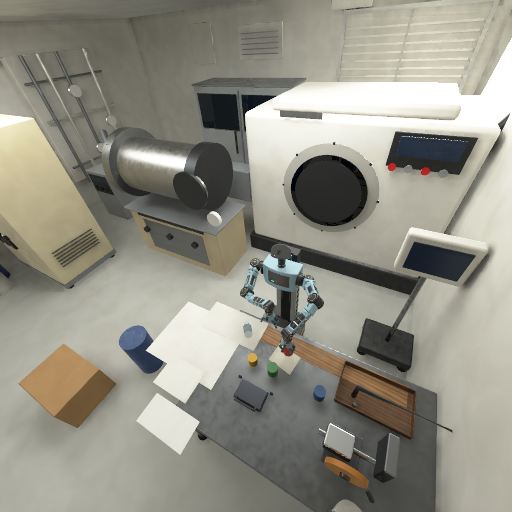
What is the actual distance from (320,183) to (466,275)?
161.9 cm

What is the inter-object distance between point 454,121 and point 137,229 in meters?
4.776

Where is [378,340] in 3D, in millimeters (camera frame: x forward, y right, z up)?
(2644, 1308, -902)

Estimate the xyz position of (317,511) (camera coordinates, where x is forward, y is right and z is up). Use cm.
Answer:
(134.0, 33.3, -138.2)

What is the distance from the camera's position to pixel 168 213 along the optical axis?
3.416 m

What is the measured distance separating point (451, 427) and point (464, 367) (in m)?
0.345

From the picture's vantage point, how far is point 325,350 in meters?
1.988

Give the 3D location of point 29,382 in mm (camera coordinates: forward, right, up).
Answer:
(2330, -2132, -1190)

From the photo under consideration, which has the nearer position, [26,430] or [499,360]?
[499,360]

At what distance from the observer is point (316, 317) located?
3.070 metres

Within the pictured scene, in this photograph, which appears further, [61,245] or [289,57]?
[289,57]

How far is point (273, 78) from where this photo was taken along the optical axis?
4133 millimetres

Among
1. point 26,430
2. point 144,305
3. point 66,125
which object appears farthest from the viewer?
point 66,125

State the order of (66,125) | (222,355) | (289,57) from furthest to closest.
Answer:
(66,125)
(289,57)
(222,355)

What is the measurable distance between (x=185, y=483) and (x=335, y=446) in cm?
142.8

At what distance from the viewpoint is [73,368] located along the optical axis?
240.2cm

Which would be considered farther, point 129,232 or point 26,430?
point 129,232

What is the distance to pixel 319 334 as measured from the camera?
290.1 centimetres

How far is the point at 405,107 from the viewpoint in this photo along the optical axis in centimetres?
214.5

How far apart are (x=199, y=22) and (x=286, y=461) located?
6469mm

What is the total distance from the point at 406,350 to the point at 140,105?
7.095 m

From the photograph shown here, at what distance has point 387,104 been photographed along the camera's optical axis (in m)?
2.197

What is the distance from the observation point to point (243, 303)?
329.9 centimetres
